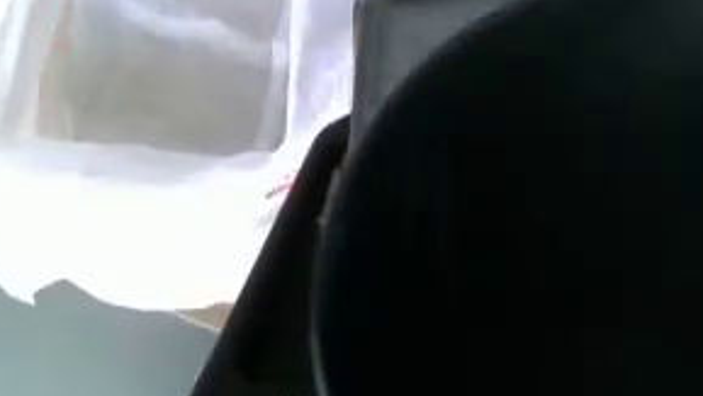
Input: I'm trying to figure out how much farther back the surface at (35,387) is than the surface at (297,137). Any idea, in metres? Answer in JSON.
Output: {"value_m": 0.84}
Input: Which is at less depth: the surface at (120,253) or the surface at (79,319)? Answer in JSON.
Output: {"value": "surface at (120,253)"}
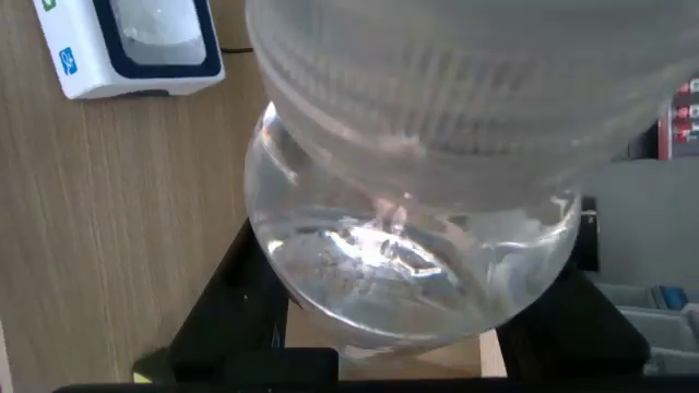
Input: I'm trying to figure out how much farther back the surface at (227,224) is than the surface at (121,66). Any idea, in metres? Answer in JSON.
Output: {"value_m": 0.13}
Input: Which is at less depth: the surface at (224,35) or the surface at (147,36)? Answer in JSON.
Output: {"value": "surface at (147,36)"}
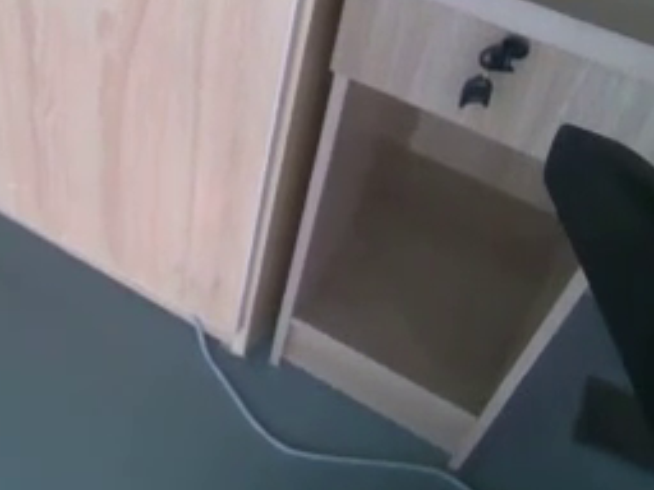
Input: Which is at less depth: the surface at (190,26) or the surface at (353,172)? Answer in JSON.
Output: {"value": "surface at (190,26)"}
